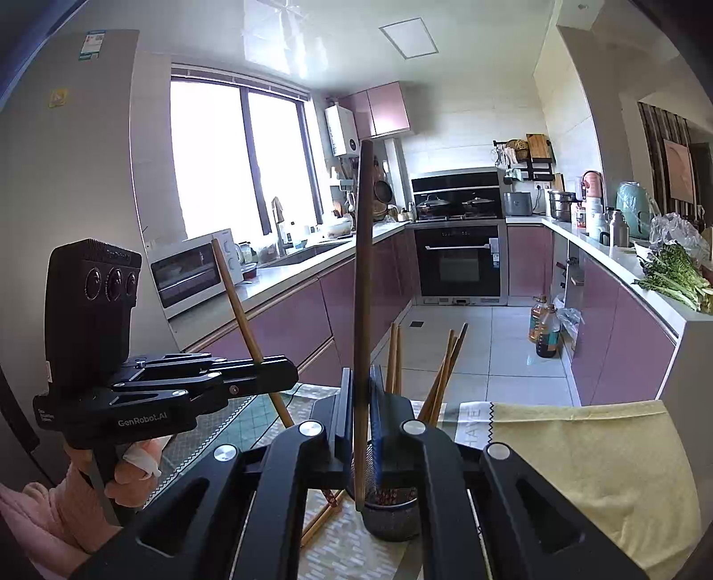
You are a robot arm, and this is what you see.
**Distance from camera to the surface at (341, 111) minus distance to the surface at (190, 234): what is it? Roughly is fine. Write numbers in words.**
eighty-three centimetres

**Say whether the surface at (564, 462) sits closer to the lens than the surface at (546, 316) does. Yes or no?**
yes

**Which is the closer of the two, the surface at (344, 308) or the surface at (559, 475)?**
the surface at (559, 475)

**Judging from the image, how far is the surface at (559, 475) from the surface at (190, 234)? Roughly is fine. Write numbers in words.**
one hundred seventy-two centimetres

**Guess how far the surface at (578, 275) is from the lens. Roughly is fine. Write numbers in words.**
one hundred twenty-one centimetres

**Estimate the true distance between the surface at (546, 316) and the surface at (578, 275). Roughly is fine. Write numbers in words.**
thirty-five centimetres

